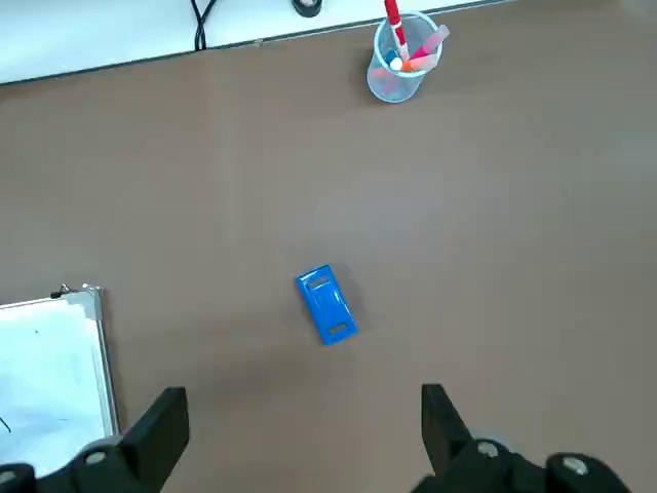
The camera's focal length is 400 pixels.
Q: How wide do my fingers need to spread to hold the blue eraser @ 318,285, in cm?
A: 4.9cm.
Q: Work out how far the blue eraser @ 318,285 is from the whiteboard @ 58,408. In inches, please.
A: 16.7in.
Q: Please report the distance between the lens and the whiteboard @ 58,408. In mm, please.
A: 576mm.
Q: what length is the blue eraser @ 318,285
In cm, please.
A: 10.8cm.
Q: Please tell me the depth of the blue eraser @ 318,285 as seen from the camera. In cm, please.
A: 56.5cm.
